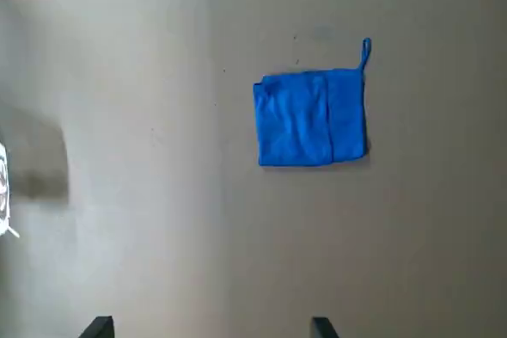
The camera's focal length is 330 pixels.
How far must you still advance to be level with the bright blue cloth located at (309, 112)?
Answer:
39.5 cm
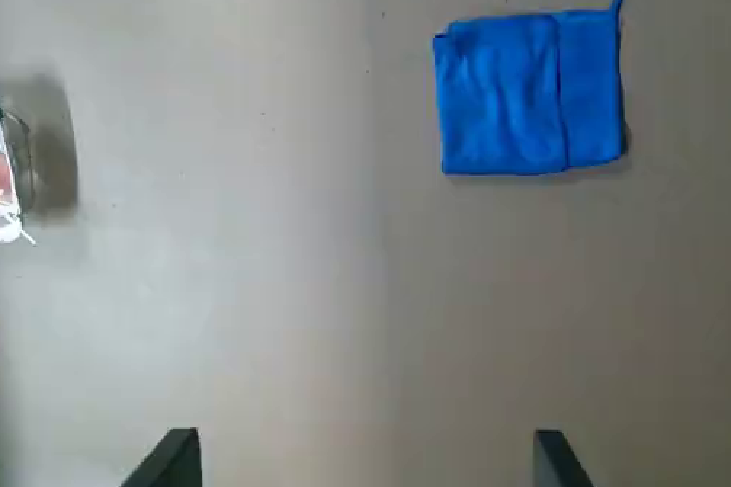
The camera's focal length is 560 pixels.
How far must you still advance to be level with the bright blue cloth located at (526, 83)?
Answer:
39.6 cm
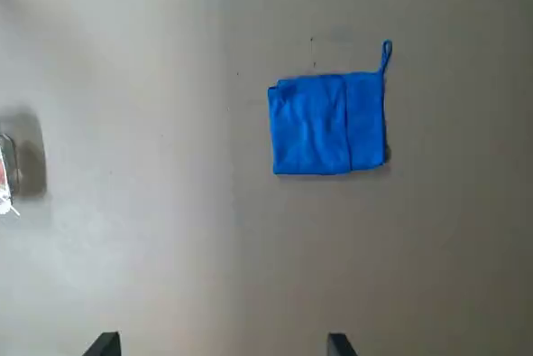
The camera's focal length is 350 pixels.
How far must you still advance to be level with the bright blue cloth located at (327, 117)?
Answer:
39.5 cm
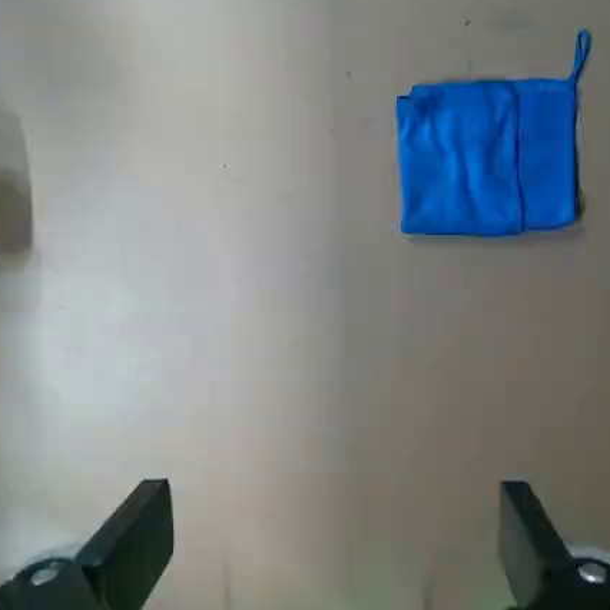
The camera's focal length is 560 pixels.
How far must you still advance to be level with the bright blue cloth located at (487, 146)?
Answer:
40.1 cm
